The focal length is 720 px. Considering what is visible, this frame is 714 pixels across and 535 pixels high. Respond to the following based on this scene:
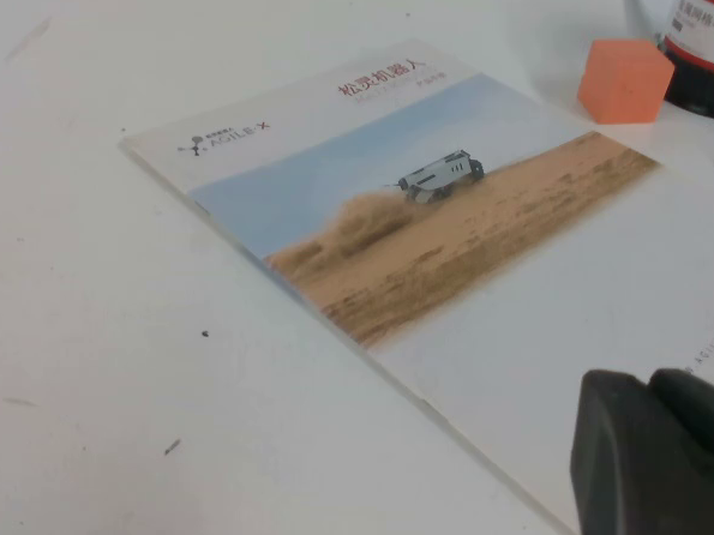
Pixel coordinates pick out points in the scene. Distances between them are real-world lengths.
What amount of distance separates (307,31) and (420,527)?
1.266 feet

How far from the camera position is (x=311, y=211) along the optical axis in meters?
0.360

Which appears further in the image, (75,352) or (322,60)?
(322,60)

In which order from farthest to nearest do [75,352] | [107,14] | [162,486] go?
[107,14] → [75,352] → [162,486]

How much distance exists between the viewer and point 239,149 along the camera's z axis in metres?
0.401

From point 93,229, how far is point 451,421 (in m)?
0.190

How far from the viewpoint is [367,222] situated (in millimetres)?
356

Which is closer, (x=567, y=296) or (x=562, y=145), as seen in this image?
(x=567, y=296)

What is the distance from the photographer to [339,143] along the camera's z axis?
0.410m

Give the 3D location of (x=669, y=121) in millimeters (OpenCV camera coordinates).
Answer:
(191, -89, 448)

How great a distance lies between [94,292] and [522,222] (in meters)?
0.203

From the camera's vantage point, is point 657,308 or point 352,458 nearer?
point 352,458

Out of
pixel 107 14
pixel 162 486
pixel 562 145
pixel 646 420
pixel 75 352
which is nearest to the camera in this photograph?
pixel 646 420

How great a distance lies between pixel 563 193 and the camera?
1.252ft

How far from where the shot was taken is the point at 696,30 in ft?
1.437

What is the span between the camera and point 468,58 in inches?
19.73

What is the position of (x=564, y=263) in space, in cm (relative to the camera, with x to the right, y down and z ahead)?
(9.6, -0.2, 33.8)

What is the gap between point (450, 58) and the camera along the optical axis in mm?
500

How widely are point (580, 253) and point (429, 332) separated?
9.4cm

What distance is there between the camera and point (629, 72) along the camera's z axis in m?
0.419

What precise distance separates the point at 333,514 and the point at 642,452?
0.172 meters

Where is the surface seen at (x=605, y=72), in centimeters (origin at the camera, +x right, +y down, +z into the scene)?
(14.6, -11.5, 43.2)

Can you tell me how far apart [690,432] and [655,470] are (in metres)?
0.016
